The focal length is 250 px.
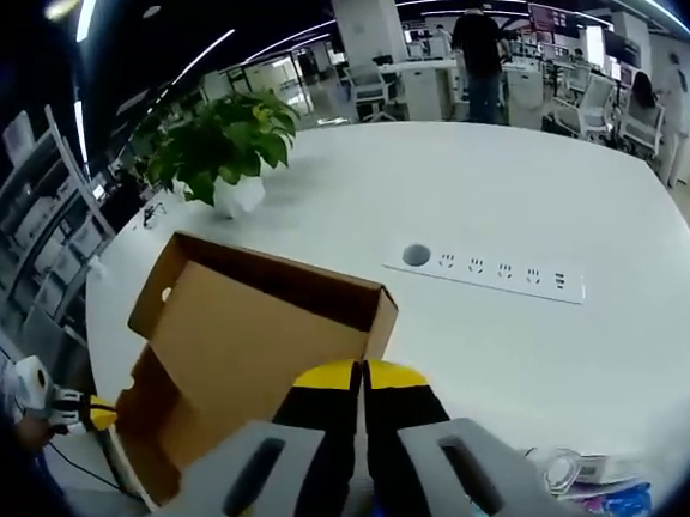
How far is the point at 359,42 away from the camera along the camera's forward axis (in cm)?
366.9

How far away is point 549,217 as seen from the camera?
318mm

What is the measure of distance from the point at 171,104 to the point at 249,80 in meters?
2.04

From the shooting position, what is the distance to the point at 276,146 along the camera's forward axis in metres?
0.48

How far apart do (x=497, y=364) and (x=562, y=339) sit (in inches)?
3.57

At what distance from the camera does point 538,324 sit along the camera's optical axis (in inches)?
8.82

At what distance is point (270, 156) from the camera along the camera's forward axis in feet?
1.65

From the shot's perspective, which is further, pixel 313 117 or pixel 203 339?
pixel 313 117

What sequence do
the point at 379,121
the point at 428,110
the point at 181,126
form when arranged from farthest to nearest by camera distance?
the point at 379,121 → the point at 428,110 → the point at 181,126

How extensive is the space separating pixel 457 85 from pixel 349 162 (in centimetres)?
287.0

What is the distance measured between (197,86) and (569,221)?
6843 mm

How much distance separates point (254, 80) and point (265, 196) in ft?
19.61

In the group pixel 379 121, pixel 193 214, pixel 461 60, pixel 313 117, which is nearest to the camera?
pixel 193 214

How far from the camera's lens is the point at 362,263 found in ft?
1.23

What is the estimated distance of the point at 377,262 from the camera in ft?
1.20

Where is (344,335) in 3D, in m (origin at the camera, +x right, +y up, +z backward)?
(-0.001, -0.052, -0.166)

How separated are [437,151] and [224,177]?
0.49 metres

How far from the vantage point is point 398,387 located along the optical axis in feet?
0.29

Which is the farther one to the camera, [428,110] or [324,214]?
[428,110]

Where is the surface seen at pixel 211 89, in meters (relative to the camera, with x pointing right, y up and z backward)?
(-3.276, 3.978, -4.390)

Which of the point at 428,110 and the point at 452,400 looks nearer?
the point at 452,400

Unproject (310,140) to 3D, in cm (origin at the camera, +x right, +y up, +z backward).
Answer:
(-13.1, 43.3, -85.4)

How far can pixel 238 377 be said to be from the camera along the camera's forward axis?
0.18 m
